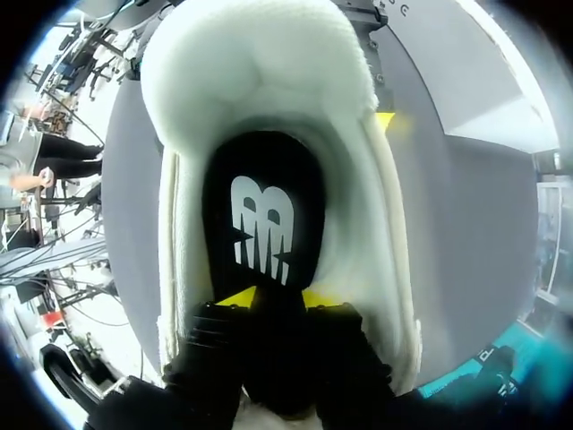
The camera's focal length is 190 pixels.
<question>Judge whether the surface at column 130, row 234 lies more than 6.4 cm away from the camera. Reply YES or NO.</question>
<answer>YES</answer>
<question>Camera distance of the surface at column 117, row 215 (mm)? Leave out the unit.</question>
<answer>157</answer>
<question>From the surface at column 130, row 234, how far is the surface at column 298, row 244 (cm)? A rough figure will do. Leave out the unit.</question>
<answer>17</answer>
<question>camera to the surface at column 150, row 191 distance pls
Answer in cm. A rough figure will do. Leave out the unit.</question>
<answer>15</answer>
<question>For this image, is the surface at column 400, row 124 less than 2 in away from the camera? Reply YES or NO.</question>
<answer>NO</answer>
